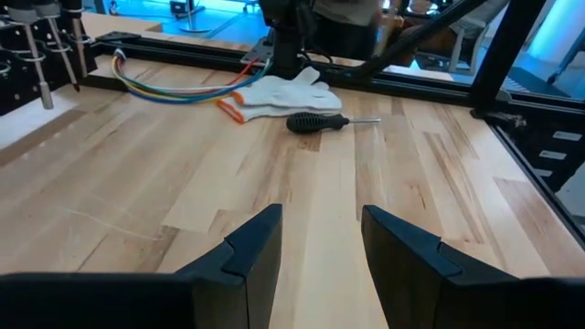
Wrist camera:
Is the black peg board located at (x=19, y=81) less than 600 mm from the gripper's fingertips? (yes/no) Yes
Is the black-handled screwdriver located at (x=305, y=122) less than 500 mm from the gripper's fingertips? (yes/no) Yes
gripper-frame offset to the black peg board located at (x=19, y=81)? Left: 339 mm, up: 32 mm, forward: 264 mm
